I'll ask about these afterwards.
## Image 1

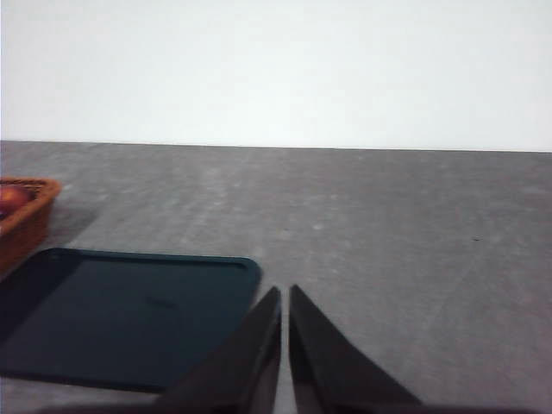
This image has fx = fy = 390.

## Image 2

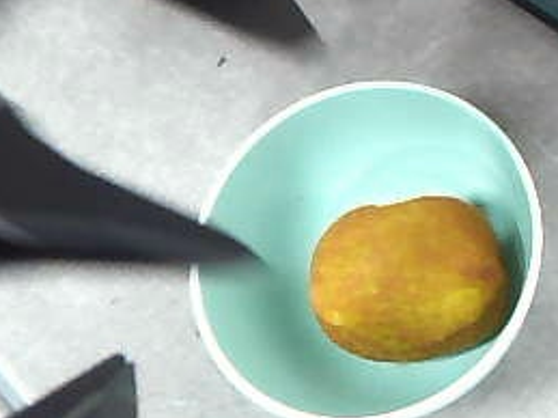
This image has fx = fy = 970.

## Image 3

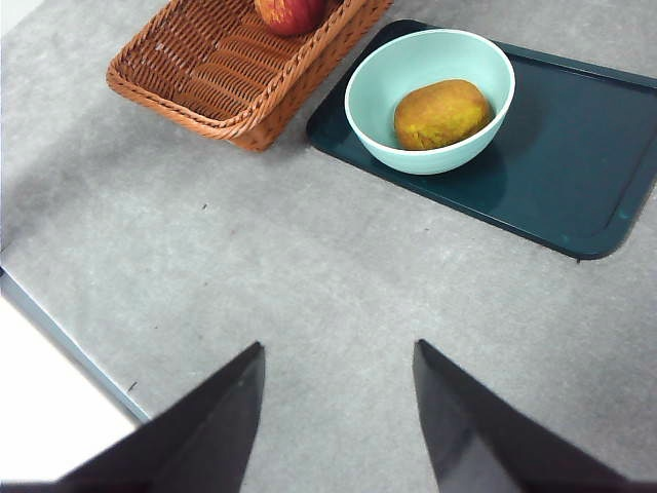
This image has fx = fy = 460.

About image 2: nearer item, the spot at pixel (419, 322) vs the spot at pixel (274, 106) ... The spot at pixel (419, 322)
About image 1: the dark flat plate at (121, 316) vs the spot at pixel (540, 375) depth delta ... 67 mm
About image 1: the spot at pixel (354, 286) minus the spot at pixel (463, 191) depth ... -171 mm
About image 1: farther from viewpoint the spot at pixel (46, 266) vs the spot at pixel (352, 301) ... The spot at pixel (46, 266)
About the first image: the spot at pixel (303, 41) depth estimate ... 656 mm
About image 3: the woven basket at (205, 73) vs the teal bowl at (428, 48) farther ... The woven basket
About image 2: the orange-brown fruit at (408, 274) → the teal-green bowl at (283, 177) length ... 70 mm
